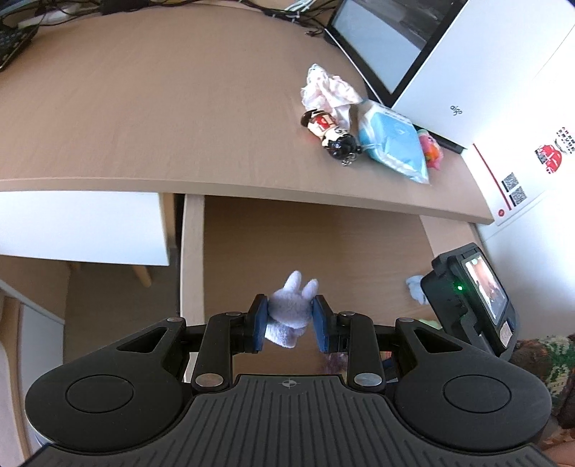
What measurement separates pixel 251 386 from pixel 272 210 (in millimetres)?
305

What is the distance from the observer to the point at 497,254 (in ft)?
1.13

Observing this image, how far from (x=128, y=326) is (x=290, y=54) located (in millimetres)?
912

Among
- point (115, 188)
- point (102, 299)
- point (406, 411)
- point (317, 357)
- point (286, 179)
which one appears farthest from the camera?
point (102, 299)

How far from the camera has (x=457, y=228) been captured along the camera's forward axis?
1.240 feet

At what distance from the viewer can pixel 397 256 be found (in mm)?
393

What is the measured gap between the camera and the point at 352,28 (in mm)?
386

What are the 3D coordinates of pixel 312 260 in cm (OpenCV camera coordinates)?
(3.0, 2.9, 33.8)

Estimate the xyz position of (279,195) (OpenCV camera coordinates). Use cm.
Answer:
(-0.7, -3.5, 22.4)

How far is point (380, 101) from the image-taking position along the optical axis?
1.089 ft

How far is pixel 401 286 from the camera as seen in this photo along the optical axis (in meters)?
0.37

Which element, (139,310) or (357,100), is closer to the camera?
(357,100)

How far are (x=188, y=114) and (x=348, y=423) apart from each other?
0.26 m

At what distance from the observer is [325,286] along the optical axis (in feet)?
1.07

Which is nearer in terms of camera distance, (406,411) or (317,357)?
(406,411)

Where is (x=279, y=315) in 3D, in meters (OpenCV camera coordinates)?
(-0.005, 0.041, 0.137)

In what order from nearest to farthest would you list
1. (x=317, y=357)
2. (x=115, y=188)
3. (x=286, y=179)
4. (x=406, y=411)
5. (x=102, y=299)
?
1. (x=406, y=411)
2. (x=115, y=188)
3. (x=286, y=179)
4. (x=317, y=357)
5. (x=102, y=299)

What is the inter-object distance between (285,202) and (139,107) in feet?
0.74

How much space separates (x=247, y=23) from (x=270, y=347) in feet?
1.82

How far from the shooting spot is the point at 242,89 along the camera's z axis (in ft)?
0.89

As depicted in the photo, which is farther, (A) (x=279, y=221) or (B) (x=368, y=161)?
(A) (x=279, y=221)

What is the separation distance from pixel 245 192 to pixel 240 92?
137mm

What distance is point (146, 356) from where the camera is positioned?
6.5cm
